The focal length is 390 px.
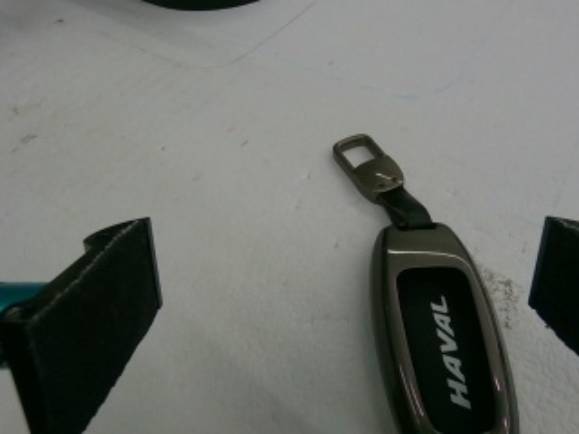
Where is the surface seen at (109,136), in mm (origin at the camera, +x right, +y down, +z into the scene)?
(-101, -46, 225)

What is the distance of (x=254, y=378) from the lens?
139 mm

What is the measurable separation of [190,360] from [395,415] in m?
0.07

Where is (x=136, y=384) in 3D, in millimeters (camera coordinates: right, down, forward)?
(-54, 59, 141)

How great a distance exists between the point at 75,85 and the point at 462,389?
27.5cm

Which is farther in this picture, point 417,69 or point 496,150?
point 417,69

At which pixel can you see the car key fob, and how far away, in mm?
(442, 326), 131 mm

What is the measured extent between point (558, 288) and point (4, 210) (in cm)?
22.9

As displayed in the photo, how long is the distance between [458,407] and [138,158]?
185 millimetres

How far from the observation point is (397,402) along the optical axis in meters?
0.12

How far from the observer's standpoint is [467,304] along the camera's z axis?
13.2 centimetres

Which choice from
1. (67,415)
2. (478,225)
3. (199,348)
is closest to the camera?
(67,415)

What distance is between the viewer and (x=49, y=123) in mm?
236

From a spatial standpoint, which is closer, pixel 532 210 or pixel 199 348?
pixel 199 348

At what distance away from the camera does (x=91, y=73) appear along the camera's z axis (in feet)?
0.87

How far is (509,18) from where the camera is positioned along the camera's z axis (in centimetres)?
26.9

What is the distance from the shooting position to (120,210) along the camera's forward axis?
0.625 ft

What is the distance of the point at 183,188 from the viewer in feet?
0.64
